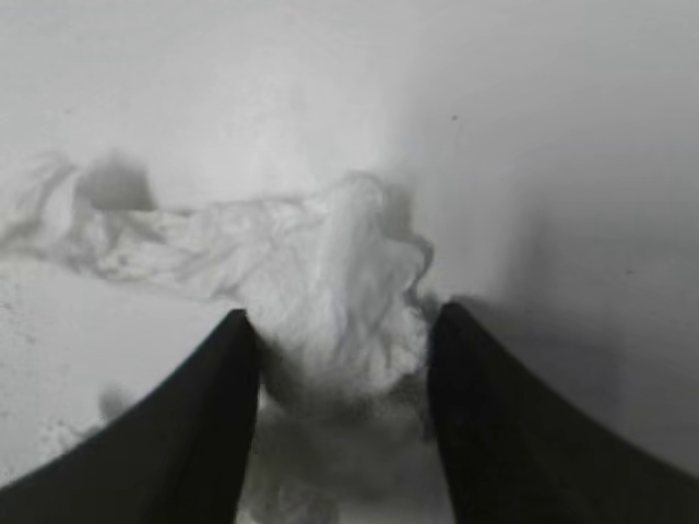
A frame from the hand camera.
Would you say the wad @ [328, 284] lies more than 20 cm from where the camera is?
no

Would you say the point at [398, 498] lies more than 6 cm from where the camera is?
yes

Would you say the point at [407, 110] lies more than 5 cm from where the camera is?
yes

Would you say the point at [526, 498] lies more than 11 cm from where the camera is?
no

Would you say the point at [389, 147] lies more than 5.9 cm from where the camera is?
yes

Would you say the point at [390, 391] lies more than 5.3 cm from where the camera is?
yes

